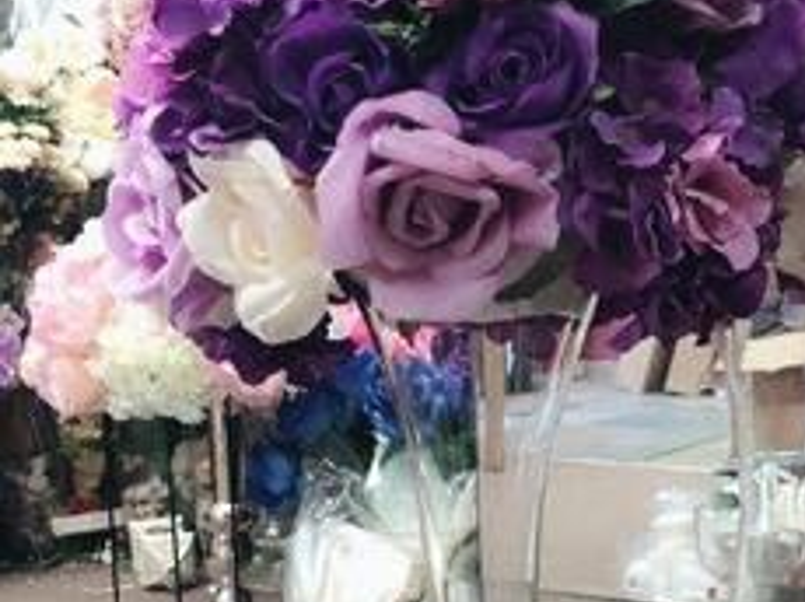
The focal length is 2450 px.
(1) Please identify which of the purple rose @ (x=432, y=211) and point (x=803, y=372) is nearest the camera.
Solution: the purple rose @ (x=432, y=211)
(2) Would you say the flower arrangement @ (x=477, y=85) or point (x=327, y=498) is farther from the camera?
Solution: point (x=327, y=498)
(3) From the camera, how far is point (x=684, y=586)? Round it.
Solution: 182 centimeters
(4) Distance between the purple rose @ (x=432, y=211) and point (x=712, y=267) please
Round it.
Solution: 18 centimeters
